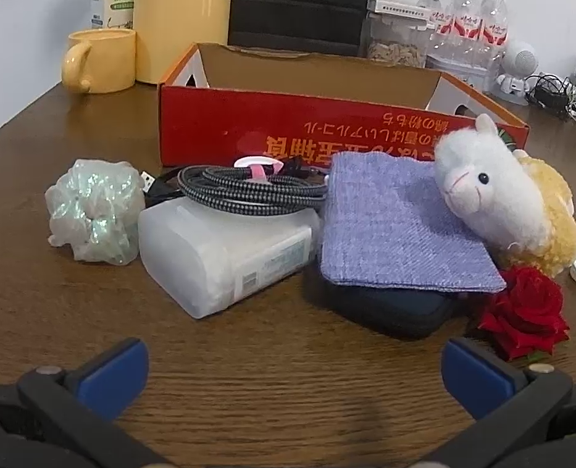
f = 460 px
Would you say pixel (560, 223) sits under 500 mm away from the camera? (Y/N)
Y
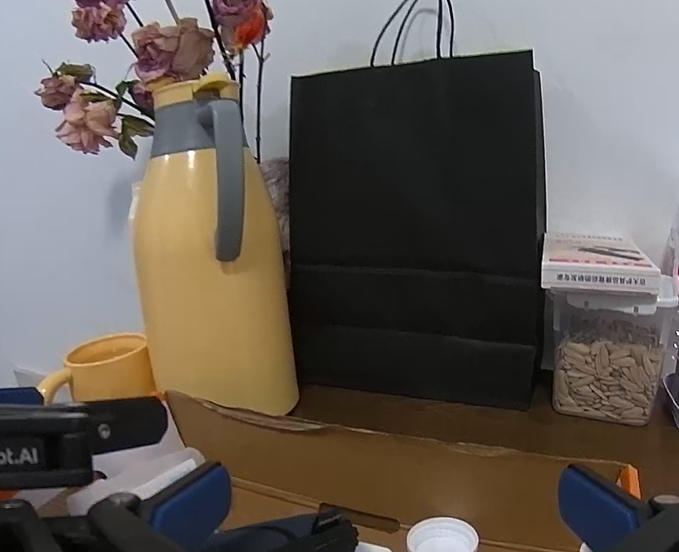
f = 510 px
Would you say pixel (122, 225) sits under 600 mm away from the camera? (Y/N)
N
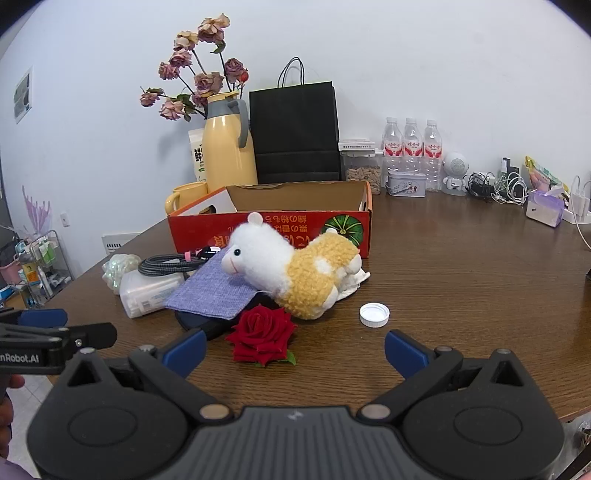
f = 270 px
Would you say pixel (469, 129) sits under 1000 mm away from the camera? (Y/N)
Y
